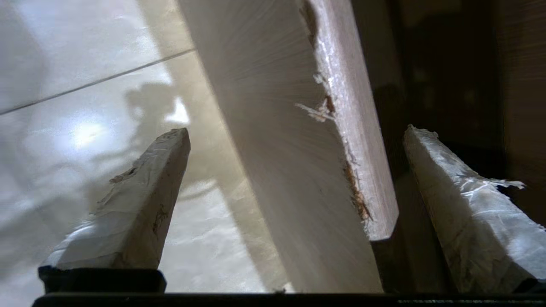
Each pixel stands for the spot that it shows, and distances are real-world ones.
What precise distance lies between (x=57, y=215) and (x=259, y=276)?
0.39 meters

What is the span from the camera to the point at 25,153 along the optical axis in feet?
1.40

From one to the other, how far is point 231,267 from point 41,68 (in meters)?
0.47

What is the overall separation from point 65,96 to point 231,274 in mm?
431

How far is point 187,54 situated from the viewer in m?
0.45

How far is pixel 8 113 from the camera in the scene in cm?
41.1

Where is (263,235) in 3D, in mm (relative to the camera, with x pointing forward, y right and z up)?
(553, -22, -159)

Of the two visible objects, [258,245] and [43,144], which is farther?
[258,245]

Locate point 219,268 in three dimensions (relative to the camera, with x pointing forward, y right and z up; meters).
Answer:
(0.544, -0.109, -0.223)

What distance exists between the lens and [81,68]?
16.49 inches

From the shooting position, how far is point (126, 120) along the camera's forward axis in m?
0.45

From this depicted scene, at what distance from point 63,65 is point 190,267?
0.41 metres

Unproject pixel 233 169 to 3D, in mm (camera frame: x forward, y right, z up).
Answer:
(508, -76, -24)

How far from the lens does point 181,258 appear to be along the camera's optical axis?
20.55 inches

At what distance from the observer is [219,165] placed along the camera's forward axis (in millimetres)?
500

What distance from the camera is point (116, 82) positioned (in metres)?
0.43

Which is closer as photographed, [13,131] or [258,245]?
[13,131]

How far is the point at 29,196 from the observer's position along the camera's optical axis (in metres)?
0.44

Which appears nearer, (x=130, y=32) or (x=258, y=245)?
(x=130, y=32)

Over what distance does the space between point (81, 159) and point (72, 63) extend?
15.1cm

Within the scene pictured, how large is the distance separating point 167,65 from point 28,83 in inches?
8.01
